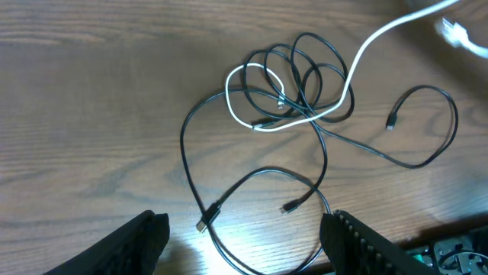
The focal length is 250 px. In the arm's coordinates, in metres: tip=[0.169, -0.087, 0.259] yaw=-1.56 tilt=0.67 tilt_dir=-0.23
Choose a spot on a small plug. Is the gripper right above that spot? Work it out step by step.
Small plug: pixel (212, 212)
Where the gripper would land: (209, 197)
Offset right in the image ≈ 0.006 m
Offset up in the image ≈ -0.022 m
Image right, in the arm's axes = (cos(yaw), sin(yaw)) = (cos(-1.56), sin(-1.56)) = (0.011, -1.000)
Image up, in the arm's axes = (-sin(yaw), cos(yaw)) = (1.000, 0.011)
Move = offset right · image right + offset up · image up = 0.006 · (0.011, -1.000) + (-0.022) · (1.000, 0.011) = (-0.022, -0.006) m
Goal = tip + move = (0.169, -0.087) + (-0.022, -0.006) = (0.147, -0.093) m
Distance to move = √((-0.022)² + (-0.006)²) = 0.023 m
Lined up (within 0.02 m)? 0.023 ≥ 0.02, so no
